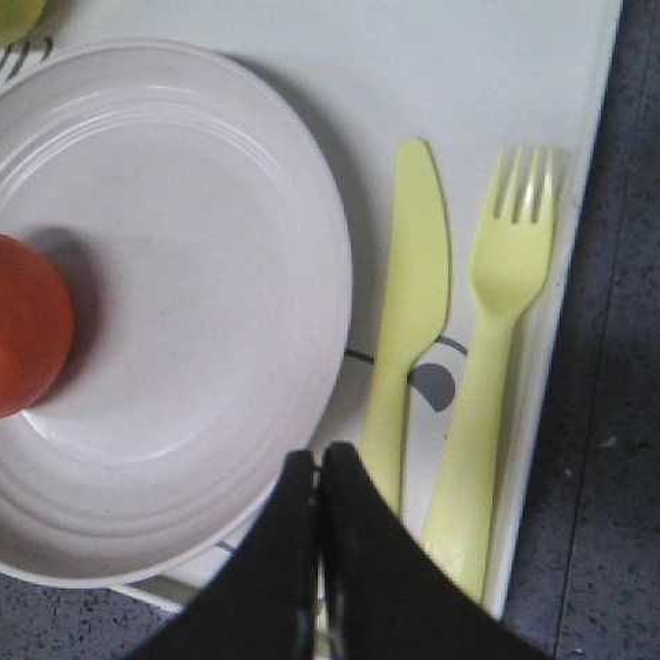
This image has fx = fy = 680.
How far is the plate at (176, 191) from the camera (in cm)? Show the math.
Physical span: about 20.7 cm
Edges: (102, 585), (139, 42)
Span in pixels = sqrt((139 - 102)^2 + (585 - 42)^2) = 544 px
Distance = focal length * physical span / span in pixels = 680 * 20.7 / 544 = 25.9 cm
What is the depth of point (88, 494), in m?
0.255
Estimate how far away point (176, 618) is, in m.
0.069
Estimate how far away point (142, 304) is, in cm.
26.4
